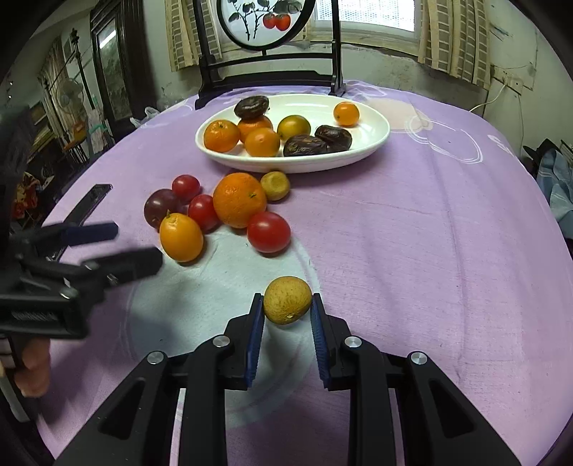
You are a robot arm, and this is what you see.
The small yellow-brown fruit located at (287, 299) less wide than 57 millimeters?
yes
For this photo, is the black wooden stand located at (269, 75) or the small yellow fruit located at (275, 185) closer to the camera?
small yellow fruit
Can you tell how far the small yellow-brown fruit located at (287, 299) is from the camera in millimeters? Just the number.
107
